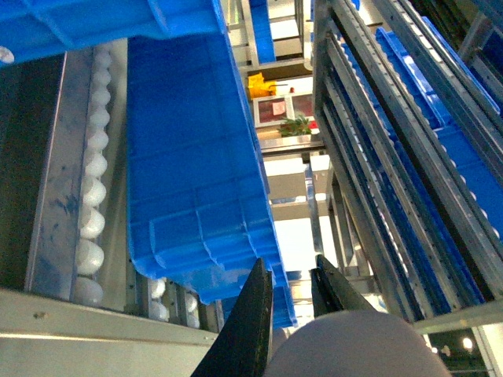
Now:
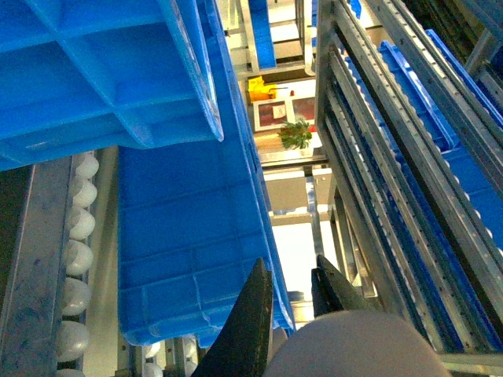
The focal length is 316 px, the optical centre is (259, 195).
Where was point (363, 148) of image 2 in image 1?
[358, 129]
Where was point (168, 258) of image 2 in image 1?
[173, 197]
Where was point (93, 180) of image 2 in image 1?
[105, 129]
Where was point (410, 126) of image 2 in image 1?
[401, 100]
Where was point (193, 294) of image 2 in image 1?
[196, 226]
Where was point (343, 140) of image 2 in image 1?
[340, 125]
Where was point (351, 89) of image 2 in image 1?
[347, 72]
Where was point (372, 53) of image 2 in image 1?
[366, 34]
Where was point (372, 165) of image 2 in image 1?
[366, 145]
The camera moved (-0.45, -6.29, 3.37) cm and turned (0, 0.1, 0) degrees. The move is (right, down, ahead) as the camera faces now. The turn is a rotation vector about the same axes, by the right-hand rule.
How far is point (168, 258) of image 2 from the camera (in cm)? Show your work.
Match in image 1: (173, 197)
Lens distortion: small
Corrected for the turn = (173, 197) rotated by (0, -0.1, 0) degrees = (172, 197)
Shift in y = 197 - 258 = -61 px
Pixels from centre = 197 - 195 = 2 px
Depth = (focal length * move down - pixels from centre * move ahead) / shift = (316 * (-6.29) - 2 * 3.37) / (-61) = (-1987.64 - 6.74) / (-61) = -1994.38 / (-61) = 32.7 cm
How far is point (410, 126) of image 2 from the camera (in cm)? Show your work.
Match in image 1: (401, 100)
Lens distortion: small
Corrected for the turn = (401, 100) rotated by (0, -0.1, 0) degrees = (400, 100)
Shift in y = 100 - 126 = -26 px
Pixels from centre = 100 - 195 = -95 px
Depth = (focal length * move down - pixels from centre * move ahead) / shift = (316 * (-6.29) - (-95) * 3.37) / (-26) = (-1987.64 - (-320.15)) / (-26) = -1667.49 / (-26) = 64.1 cm
